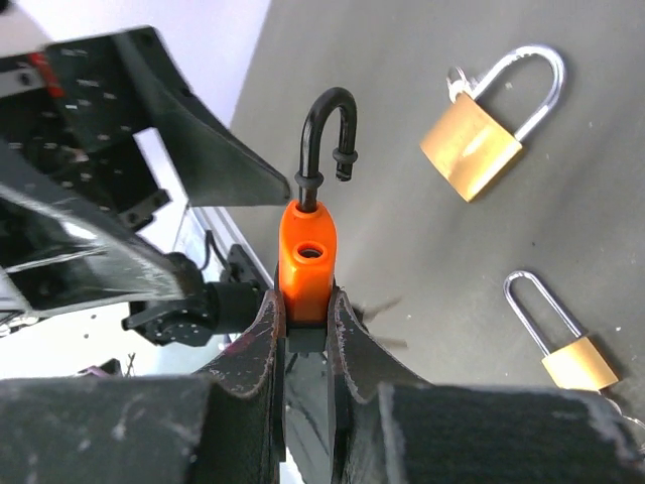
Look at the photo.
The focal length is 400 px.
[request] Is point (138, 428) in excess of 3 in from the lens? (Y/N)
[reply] N
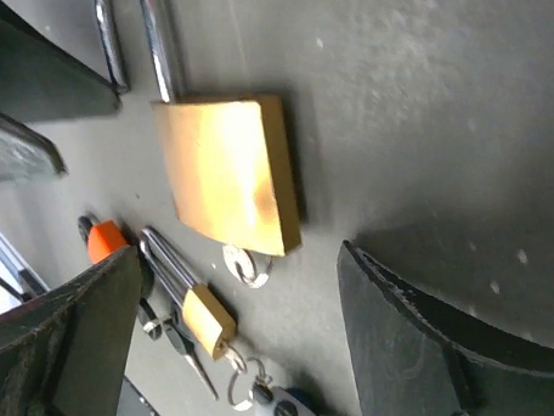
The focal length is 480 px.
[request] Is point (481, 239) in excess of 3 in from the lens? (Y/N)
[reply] Y
